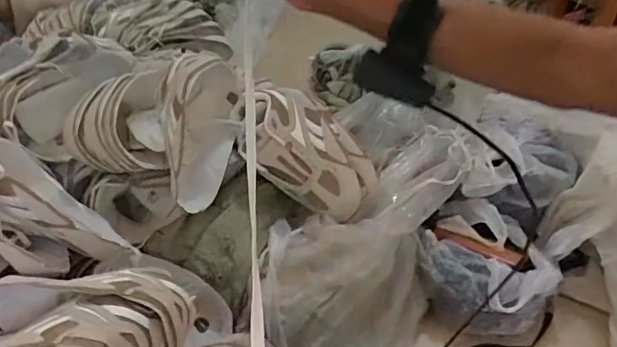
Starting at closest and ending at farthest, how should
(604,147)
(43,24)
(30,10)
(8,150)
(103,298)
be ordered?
1. (103,298)
2. (8,150)
3. (604,147)
4. (43,24)
5. (30,10)

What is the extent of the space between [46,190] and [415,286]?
24.40 inches

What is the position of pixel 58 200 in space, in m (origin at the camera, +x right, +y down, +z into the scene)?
(-0.394, 0.042, 0.758)

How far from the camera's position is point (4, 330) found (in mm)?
623

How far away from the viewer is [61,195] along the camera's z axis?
2.498 ft

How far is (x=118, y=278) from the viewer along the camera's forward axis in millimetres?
619

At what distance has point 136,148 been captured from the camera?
830 mm

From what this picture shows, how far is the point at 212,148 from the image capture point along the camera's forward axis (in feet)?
2.74

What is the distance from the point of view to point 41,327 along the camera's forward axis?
0.56 metres

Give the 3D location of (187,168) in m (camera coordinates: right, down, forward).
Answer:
(-0.200, -0.008, 0.797)

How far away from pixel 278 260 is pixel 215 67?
12.83 inches

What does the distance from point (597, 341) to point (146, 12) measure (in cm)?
124.0

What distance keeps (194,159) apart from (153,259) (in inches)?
6.91

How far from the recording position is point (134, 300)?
59.2cm

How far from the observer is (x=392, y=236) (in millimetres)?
791

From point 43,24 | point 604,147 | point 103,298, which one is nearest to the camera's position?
point 103,298

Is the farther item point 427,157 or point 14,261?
point 427,157

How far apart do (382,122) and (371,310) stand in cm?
42.9

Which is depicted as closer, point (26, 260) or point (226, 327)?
point (26, 260)

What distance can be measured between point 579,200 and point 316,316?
511mm

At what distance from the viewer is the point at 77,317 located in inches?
22.09

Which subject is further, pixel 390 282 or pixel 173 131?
pixel 390 282

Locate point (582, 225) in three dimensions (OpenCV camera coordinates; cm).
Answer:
(45.4, 8.5, 82.5)
